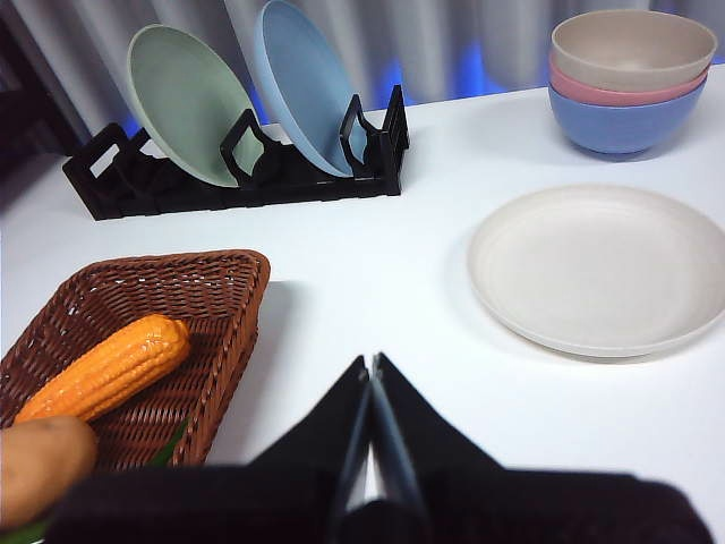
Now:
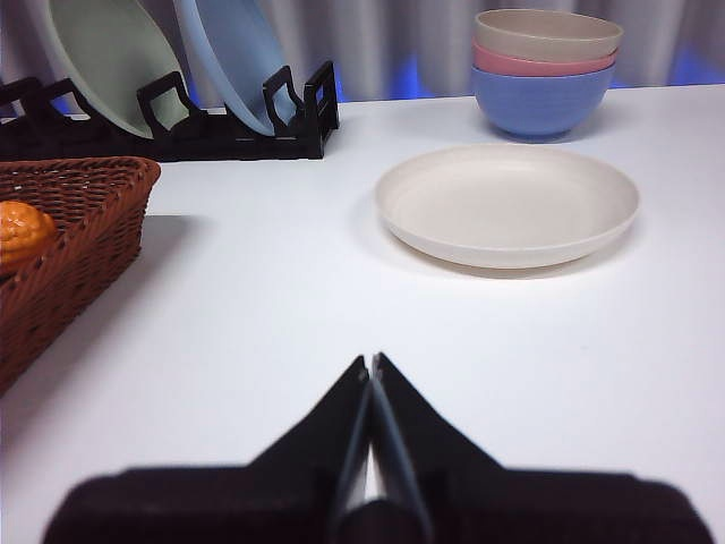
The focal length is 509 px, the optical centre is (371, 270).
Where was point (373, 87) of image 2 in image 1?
[437, 87]
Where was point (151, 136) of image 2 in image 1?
[236, 185]
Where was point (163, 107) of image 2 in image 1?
[243, 151]
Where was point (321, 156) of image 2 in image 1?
[399, 193]
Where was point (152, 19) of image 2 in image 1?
[217, 56]
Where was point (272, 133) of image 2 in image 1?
[350, 175]
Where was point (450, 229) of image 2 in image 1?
[541, 295]
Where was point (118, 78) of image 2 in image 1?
[198, 130]
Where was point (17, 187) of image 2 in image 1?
[141, 280]
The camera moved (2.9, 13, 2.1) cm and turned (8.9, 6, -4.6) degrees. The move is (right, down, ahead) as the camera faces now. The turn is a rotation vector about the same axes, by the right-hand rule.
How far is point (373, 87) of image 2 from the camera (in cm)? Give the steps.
Match in image 1: (437, 87)
Lens distortion: small
With the camera's turn undone = (437, 87) rotated by (-8.9, -6, 4.6) degrees = (392, 177)
Parallax in y = 177 - 87 = 90 px
Pixels from centre = 177 - 270 = -93 px
Depth = (focal length * move down - pixels from centre * move ahead) / parallax = (509 * 13 - (-93) * 2.1) / 90 = (6617 - (-195.3)) / 90 = 6812.3 / 90 = 75.7 cm
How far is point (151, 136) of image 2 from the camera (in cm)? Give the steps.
Match in image 1: (236, 185)
Lens distortion: small
With the camera's turn undone = (236, 185) rotated by (-8.9, -6, 4.6) degrees = (184, 250)
Parallax in y = 250 - 136 = 114 px
Pixels from centre = 250 - 270 = -20 px
Depth = (focal length * move down - pixels from centre * move ahead) / parallax = (509 * 13 - (-20) * 2.1) / 114 = (6617 - (-42)) / 114 = 6659 / 114 = 58.4 cm
